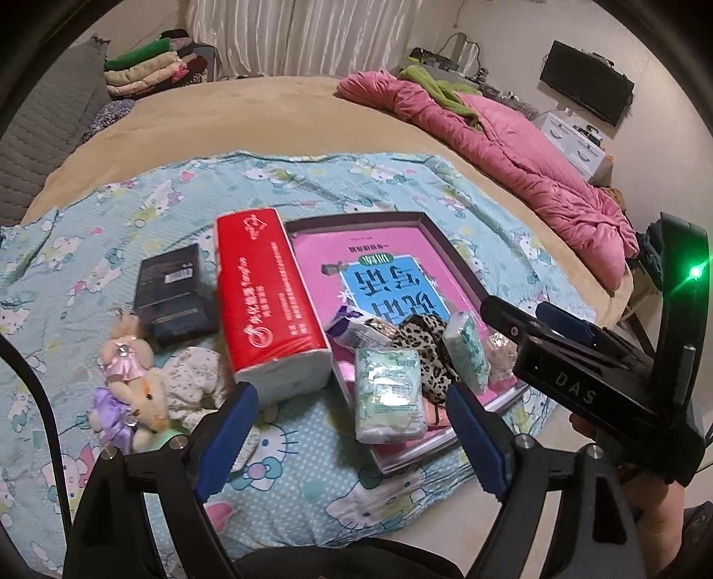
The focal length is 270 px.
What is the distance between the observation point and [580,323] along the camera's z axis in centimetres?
15.9

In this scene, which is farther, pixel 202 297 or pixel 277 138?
pixel 277 138

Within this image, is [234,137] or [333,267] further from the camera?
[234,137]

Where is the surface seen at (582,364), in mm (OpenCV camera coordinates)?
(101, 23, 88)

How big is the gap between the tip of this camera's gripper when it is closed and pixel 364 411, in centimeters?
7.5

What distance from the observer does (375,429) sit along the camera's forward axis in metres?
0.19

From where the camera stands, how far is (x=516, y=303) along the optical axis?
0.38 metres

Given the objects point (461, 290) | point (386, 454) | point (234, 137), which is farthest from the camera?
point (234, 137)

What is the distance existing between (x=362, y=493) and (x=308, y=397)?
0.345 feet

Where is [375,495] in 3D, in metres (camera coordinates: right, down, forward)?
(0.019, 0.167, 0.207)

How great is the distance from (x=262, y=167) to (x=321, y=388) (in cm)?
43.7

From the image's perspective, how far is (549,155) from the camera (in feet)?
2.20

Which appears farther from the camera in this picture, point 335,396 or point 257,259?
point 335,396

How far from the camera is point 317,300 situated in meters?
0.30

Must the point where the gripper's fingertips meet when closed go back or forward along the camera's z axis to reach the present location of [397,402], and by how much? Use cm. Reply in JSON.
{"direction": "forward", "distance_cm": 6.6}

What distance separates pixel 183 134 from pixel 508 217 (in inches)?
33.62

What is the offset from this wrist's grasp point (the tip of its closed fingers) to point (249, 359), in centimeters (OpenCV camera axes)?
(-7.0, -0.2, 4.3)

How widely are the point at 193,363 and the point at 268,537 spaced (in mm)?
168

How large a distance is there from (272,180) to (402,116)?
2.278 feet

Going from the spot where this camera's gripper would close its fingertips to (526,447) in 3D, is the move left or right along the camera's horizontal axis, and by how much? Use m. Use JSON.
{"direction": "right", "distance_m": 0.055}

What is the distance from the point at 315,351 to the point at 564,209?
0.79 m

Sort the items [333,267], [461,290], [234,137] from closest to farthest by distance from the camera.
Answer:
[333,267], [461,290], [234,137]

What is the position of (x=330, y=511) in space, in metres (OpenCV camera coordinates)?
(-0.021, 0.176, 0.193)

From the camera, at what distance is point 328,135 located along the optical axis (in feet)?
2.01

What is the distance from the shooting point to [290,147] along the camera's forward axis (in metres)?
0.53

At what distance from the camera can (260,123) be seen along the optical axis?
1.996 ft

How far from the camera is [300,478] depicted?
7.98 inches
